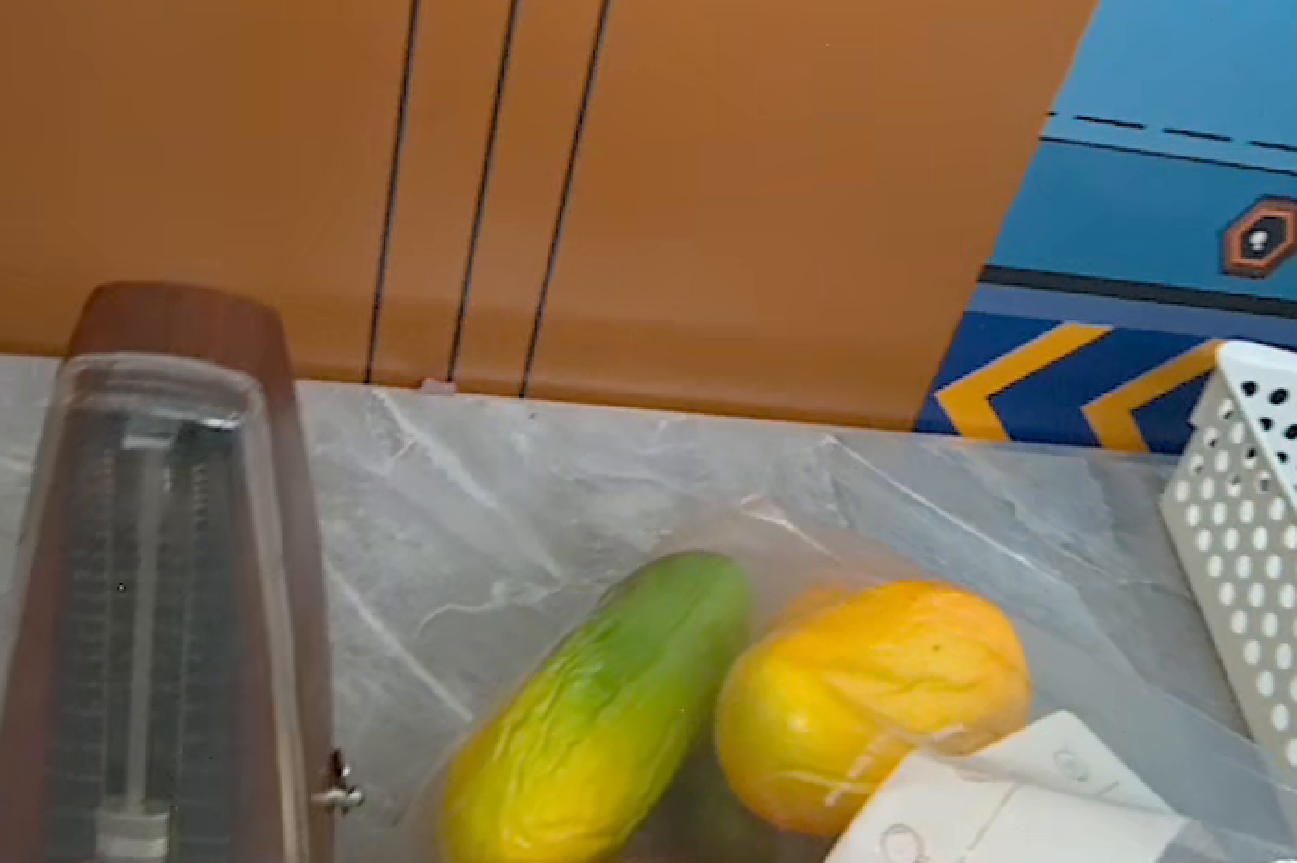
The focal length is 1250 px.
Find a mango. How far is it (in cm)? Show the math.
Location: (556, 776)
Edges: (538, 666), (666, 788)
Size in the image = √((666 − 538)² + (788 − 666)²) = 177 px
Real size ≈ 4.8 cm
Distance from the camera = focal length × real size ÷ size in the image = 1250 × 4.8 ÷ 177 = 33.9 cm
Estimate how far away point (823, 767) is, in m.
0.326
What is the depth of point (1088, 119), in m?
0.552
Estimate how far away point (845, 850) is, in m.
0.276
